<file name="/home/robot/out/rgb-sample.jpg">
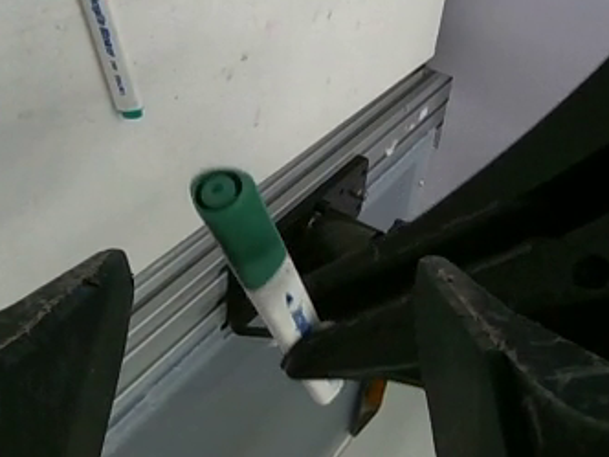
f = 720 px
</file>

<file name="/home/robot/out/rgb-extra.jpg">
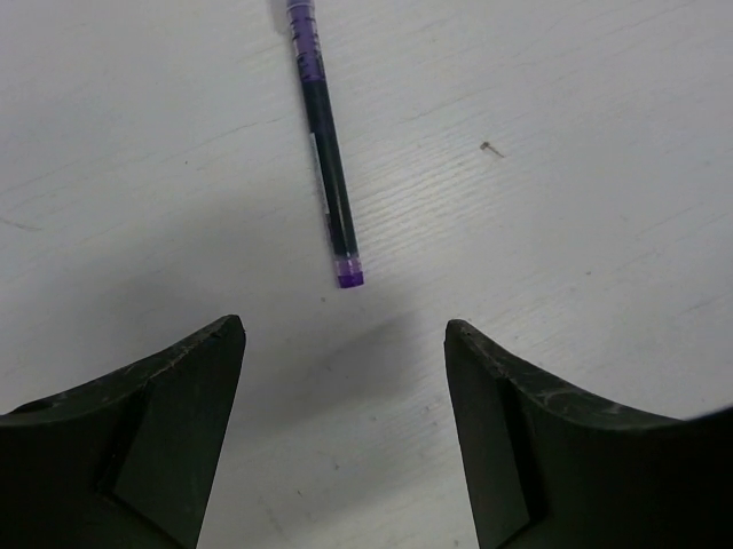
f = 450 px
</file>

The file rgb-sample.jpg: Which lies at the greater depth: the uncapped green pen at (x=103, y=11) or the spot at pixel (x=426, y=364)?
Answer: The farther one is the uncapped green pen at (x=103, y=11).
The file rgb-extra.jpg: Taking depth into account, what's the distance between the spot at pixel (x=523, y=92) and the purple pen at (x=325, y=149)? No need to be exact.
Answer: Roughly 8 cm.
